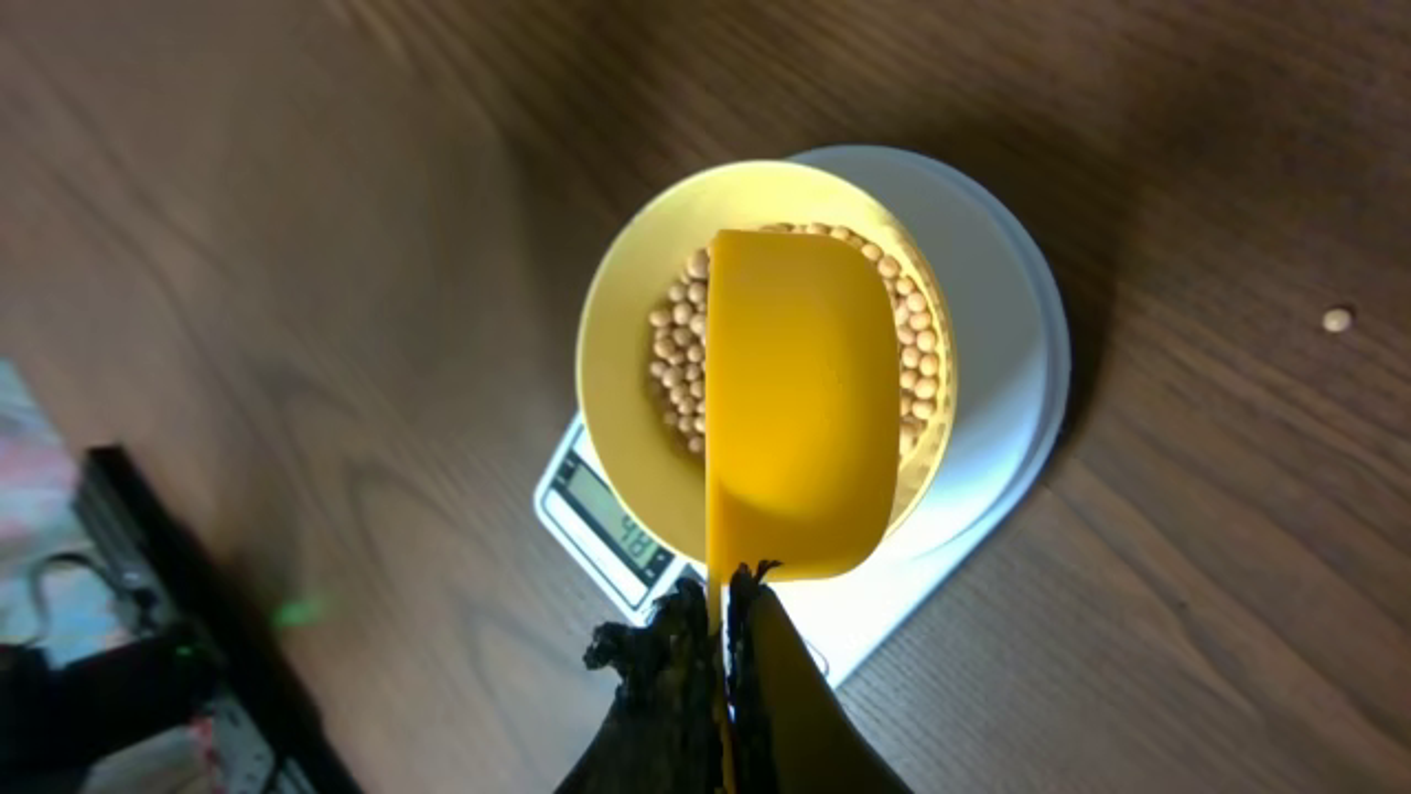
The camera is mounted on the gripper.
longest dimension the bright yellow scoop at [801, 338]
roughly 2.3in
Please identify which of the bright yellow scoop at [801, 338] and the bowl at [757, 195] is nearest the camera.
the bright yellow scoop
